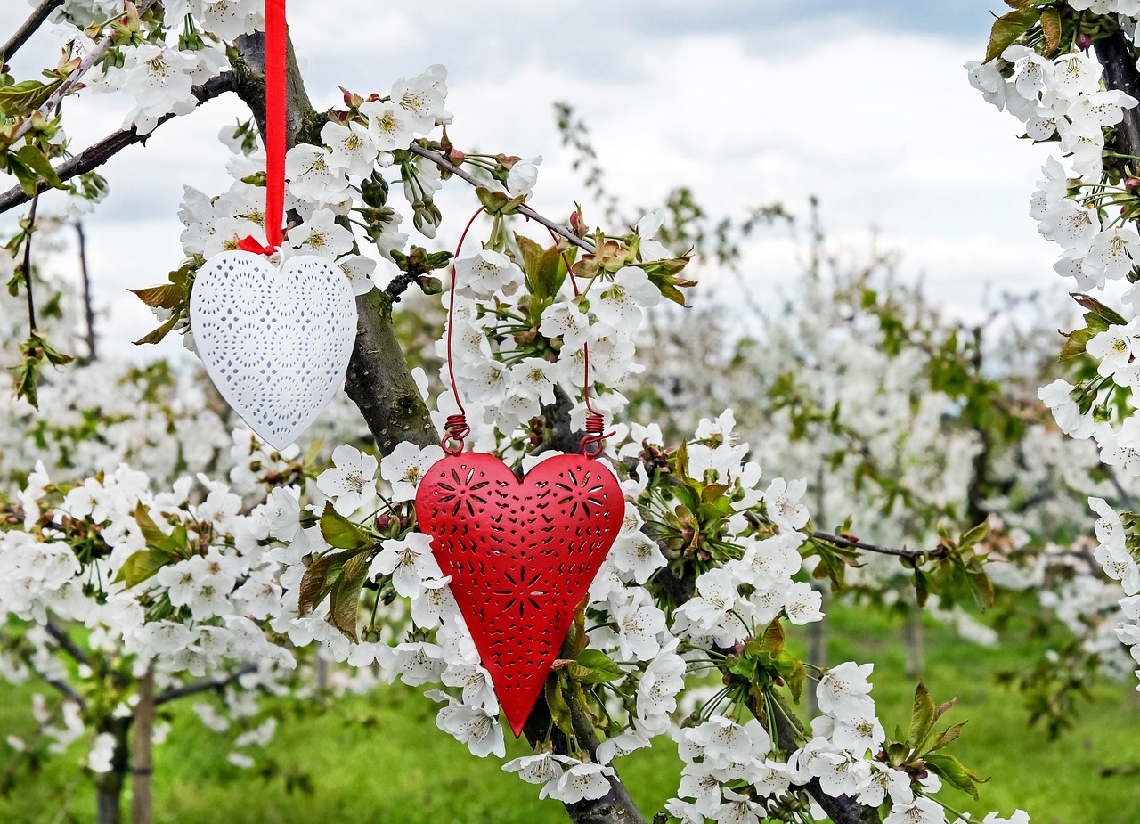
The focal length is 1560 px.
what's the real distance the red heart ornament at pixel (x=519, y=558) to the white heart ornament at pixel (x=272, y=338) Looks like 16.8 centimetres.
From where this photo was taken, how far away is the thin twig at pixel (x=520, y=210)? The camera is 81.9 centimetres from the thin twig at pixel (x=520, y=210).
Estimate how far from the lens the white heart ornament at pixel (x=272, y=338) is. It's roughly 77.5 centimetres from the lens.
